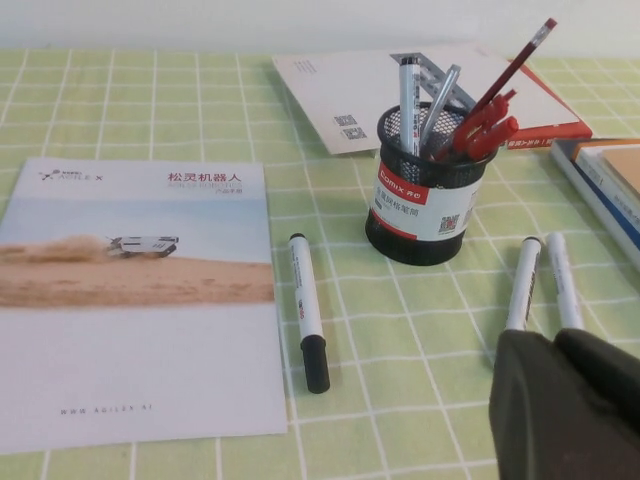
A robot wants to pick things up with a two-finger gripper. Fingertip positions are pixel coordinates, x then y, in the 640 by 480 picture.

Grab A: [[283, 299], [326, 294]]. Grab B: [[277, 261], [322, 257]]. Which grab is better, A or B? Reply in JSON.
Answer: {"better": "A", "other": "off_balance"}

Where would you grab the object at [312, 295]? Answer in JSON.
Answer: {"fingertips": [[282, 309], [331, 307]]}

